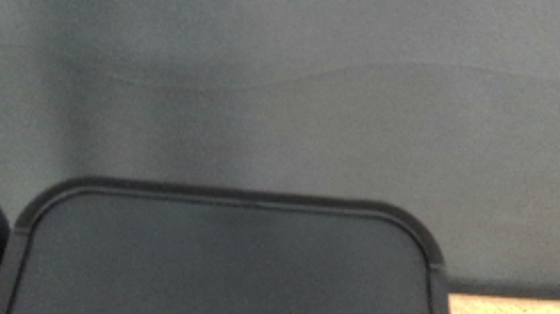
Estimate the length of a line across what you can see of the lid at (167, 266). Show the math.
Actual span ≈ 11.8 cm
Edges: (3, 266), (442, 266)
Span in pixels = 442 - 3 = 439 px
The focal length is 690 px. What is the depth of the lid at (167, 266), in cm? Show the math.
Distance = focal length · actual span / span in pixels = 690 · 11.8 / 439 = 18.5 cm
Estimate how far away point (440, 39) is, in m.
0.365
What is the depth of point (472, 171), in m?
0.437
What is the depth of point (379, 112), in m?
0.398
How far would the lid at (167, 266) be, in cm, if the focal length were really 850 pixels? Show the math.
Distance = focal length · actual span / span in pixels = 850 · 11.8 / 439 = 22.8 cm
